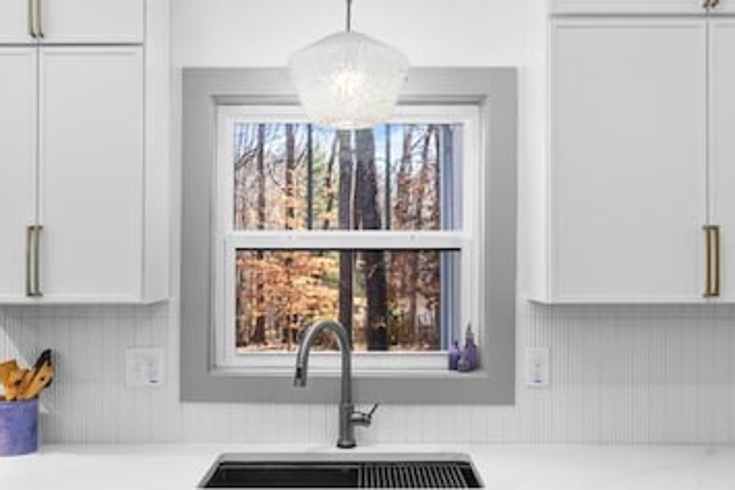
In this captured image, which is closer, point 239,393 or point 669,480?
point 669,480

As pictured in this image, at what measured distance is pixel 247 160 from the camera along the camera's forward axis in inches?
111

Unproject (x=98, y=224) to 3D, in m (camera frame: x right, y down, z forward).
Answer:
(-0.68, -0.05, 2.39)

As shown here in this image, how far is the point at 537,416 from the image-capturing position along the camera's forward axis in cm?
270

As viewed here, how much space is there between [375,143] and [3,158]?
3.39ft

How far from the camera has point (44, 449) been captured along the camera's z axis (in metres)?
2.59

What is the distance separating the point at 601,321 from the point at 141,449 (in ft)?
4.36

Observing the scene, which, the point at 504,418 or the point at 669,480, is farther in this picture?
the point at 504,418

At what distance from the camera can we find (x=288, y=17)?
2.71 m

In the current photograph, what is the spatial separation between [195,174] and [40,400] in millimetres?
782

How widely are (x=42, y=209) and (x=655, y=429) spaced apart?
1761mm

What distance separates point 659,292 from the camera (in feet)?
7.81

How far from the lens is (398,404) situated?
2691 mm

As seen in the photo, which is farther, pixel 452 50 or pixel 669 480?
pixel 452 50

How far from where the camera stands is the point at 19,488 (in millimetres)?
2149

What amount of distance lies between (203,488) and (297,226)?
89 centimetres

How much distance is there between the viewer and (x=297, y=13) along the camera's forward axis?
8.91 feet

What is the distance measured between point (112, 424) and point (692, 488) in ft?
5.11

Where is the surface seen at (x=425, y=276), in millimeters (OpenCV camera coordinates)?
(171, 93, 2830)

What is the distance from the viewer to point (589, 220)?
2380 mm

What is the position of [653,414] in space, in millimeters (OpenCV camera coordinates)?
(806, 480, 2687)
